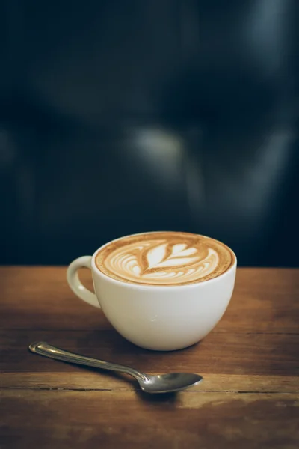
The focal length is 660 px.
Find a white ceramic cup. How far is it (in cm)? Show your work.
Location: (156, 306)
Edge pixels: (71, 288), (222, 315)
Span in the image = sqrt((222 - 71)^2 + (315 - 288)^2) = 153 px
True span ≈ 10.8 cm
Depth = focal length * true span / span in the image = 660 * 10.8 / 153 = 46.6 cm
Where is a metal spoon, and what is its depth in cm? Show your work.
Location: (140, 377)
Edge pixels: (29, 347), (196, 383)
Span in the image = sqrt((196 - 29)^2 + (383 - 347)^2) = 171 px
True span ≈ 11.8 cm
Depth = focal length * true span / span in the image = 660 * 11.8 / 171 = 45.5 cm
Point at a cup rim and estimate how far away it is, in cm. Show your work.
Location: (161, 286)
Edge pixels: (91, 265), (236, 265)
Span in the image = 236 - 91 = 145 px
True span ≈ 10.6 cm
Depth = focal length * true span / span in the image = 660 * 10.6 / 145 = 48.2 cm
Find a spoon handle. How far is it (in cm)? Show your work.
Location: (81, 359)
Edge pixels: (29, 346), (146, 377)
Span in the image = sqrt((146 - 29)^2 + (377 - 346)^2) = 121 px
True span ≈ 8.9 cm
Depth = focal length * true span / span in the image = 660 * 8.9 / 121 = 48.5 cm
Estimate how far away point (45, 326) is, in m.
0.533
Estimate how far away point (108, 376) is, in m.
0.467
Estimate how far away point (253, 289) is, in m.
0.593
